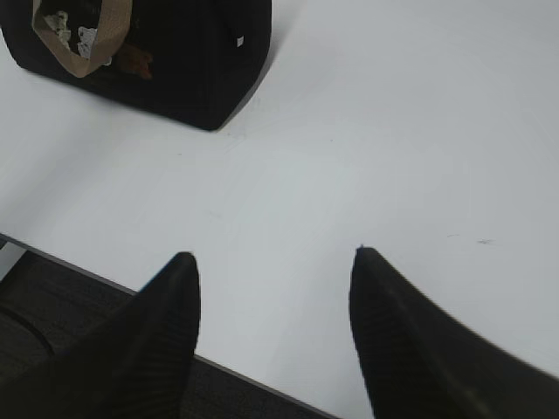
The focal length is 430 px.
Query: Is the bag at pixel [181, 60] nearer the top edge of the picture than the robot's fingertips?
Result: Yes.
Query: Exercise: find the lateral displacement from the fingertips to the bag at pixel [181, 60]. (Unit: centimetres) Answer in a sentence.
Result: Seen from the wrist camera, the bag is offset from the fingertips by 8.0 cm left.
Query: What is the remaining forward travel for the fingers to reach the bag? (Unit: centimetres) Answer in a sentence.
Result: Measured along the approach axis, the fingertips are short of the bag by 30.3 cm.
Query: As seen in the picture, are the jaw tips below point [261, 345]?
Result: No.
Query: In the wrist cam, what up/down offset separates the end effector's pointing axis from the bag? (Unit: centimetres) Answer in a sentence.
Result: On the wrist cam picture, the bag is away from where the fingers aim, vertically, by 2.2 cm up.
